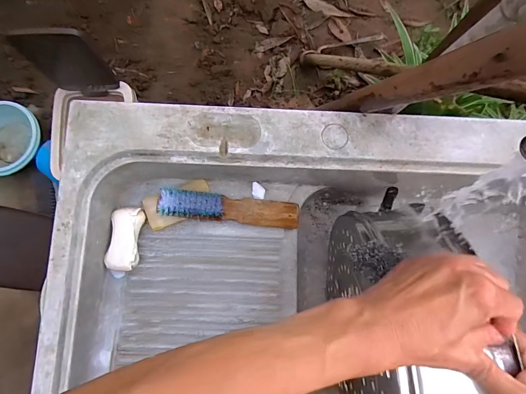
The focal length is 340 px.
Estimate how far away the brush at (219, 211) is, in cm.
50.1
